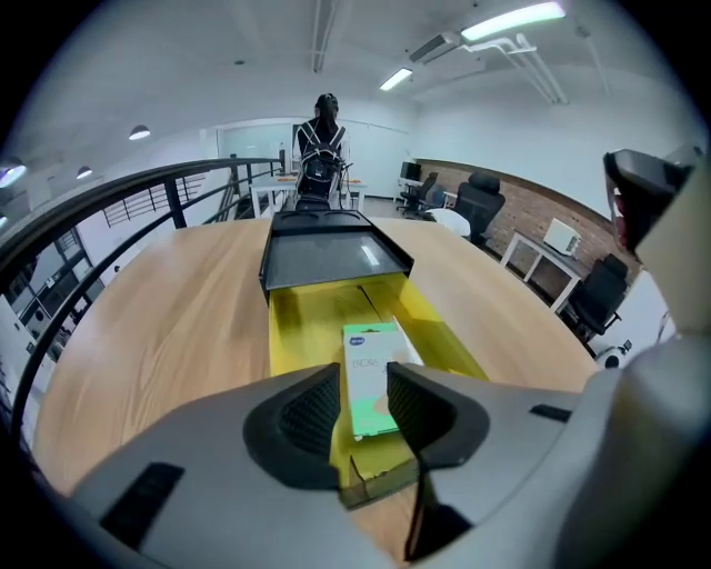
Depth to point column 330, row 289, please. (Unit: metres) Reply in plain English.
By my estimate, point column 330, row 289 is 0.27 m from the camera.
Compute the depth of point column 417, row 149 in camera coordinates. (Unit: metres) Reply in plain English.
The distance from the camera to point column 417, row 149 comes out to 4.01 m.
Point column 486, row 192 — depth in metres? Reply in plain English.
Seen from the camera, point column 486, row 192 lies at a depth of 1.35 m.
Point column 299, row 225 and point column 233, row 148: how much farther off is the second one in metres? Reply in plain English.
From the viewpoint, point column 233, row 148 is farther than point column 299, row 225 by approximately 3.19 m.
